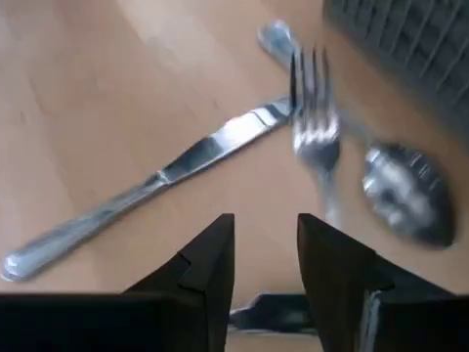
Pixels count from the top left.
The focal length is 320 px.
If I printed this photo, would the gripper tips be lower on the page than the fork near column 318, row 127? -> Yes
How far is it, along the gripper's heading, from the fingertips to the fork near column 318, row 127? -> 10.0 cm
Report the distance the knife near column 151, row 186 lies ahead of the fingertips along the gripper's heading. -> 8.8 cm
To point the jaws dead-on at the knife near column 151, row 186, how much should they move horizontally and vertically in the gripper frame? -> Left 6.5 cm, down 2.1 cm
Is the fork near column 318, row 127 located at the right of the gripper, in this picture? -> Yes
